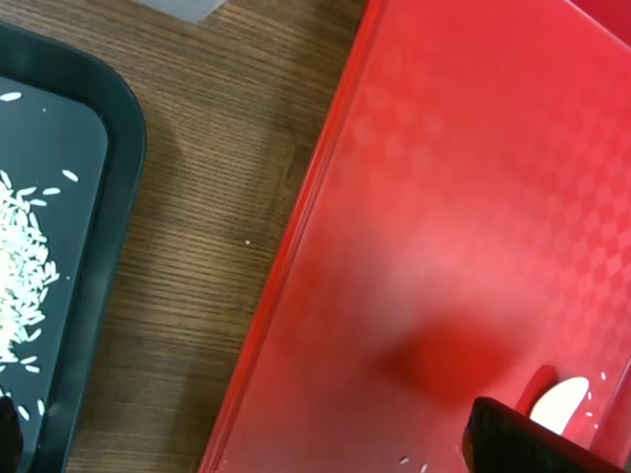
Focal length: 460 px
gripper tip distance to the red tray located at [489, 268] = 0.212m
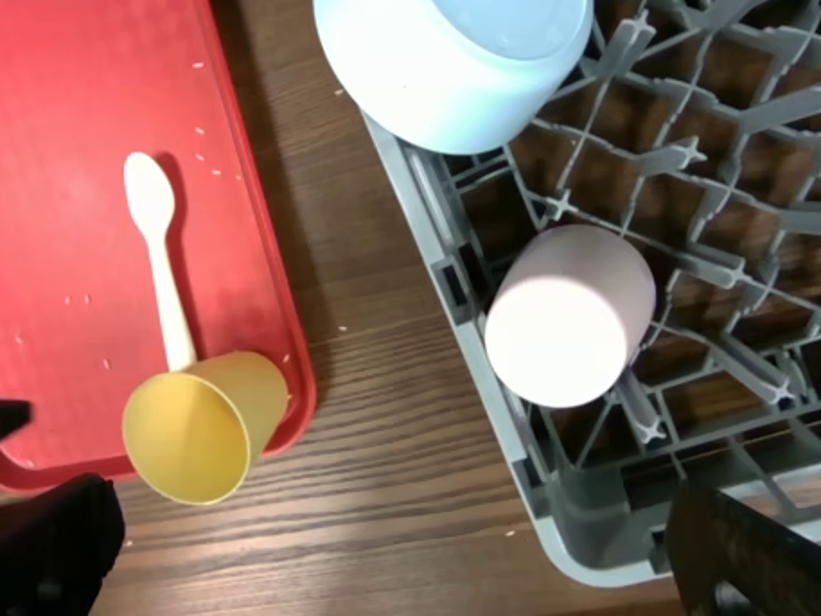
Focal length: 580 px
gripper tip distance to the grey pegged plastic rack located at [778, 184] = 0.306m
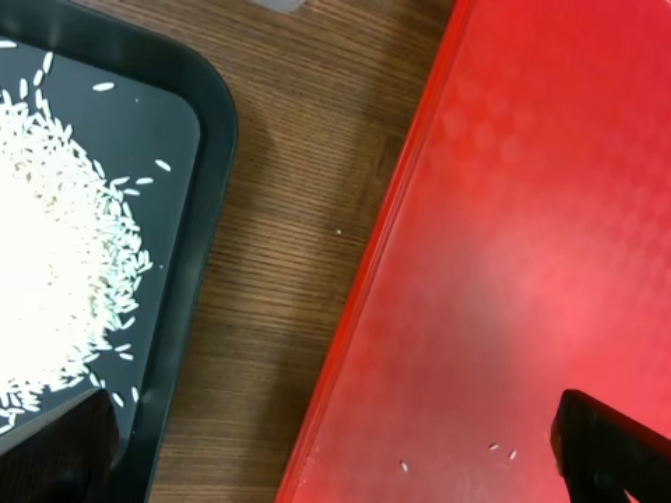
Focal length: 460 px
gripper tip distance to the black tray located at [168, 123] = 0.132m
